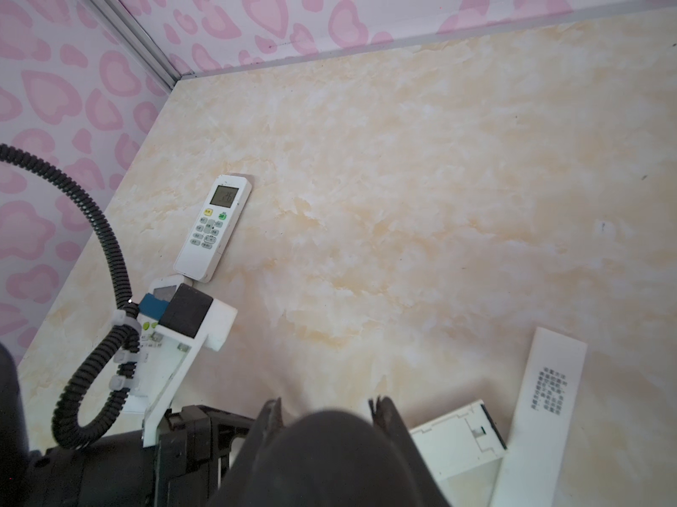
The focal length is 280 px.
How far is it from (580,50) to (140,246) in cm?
55.5

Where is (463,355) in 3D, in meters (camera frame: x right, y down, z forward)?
(0.093, 0.073, 0.220)

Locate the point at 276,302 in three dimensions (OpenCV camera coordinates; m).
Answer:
(-0.065, 0.048, 0.290)

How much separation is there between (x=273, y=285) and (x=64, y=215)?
458mm

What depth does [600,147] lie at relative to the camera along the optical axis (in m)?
0.245

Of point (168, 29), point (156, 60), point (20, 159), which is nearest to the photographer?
point (20, 159)

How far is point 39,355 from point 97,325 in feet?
0.376

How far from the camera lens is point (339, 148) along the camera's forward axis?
0.338 m

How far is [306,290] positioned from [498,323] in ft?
0.545

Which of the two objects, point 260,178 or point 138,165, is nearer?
point 260,178

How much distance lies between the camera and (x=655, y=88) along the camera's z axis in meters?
0.248

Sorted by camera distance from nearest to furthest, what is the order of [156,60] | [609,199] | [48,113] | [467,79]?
1. [609,199]
2. [467,79]
3. [48,113]
4. [156,60]

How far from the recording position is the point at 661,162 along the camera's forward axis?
0.227 metres

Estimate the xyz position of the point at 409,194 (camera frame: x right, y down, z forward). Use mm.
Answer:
(69, -55, 286)

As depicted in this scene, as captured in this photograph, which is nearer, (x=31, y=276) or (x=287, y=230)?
(x=287, y=230)

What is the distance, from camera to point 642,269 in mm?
206

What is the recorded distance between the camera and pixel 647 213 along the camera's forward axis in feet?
0.714

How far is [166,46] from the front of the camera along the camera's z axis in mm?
530

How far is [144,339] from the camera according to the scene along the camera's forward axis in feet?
0.614

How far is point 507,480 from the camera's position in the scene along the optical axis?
18.6cm

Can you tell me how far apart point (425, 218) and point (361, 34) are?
11.81 inches

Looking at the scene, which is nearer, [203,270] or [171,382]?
[171,382]

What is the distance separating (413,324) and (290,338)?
114mm
